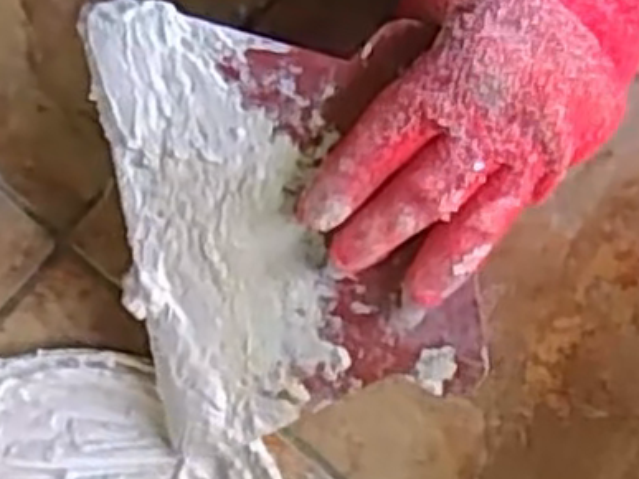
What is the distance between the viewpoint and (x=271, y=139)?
400 millimetres

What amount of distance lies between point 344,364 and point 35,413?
0.419 ft

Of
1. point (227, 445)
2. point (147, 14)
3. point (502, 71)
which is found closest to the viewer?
point (502, 71)

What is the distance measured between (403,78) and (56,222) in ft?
0.597

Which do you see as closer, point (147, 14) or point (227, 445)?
point (147, 14)

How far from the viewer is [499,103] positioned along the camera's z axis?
35.8cm

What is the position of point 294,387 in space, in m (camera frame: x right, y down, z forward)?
(-0.009, 0.056, 0.433)

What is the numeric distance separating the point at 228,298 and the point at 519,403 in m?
0.125

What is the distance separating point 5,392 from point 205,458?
8.3 centimetres

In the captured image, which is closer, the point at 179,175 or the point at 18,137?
the point at 179,175

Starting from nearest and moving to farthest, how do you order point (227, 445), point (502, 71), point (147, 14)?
1. point (502, 71)
2. point (147, 14)
3. point (227, 445)

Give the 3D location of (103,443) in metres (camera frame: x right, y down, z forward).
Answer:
(-0.085, 0.080, 0.458)

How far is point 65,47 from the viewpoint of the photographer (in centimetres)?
49.4

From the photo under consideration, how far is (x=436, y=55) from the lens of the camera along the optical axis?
14.32 inches

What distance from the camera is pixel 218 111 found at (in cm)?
40.0

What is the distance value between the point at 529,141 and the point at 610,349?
0.131 metres

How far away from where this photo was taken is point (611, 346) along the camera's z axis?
1.510 ft

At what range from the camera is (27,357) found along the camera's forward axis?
0.456 metres

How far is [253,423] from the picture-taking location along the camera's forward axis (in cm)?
44.1

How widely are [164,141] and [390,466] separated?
0.517ft

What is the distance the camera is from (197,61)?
395mm

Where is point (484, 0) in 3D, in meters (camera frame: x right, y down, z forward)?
(0.053, -0.076, 0.359)

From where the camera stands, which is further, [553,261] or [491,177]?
[553,261]
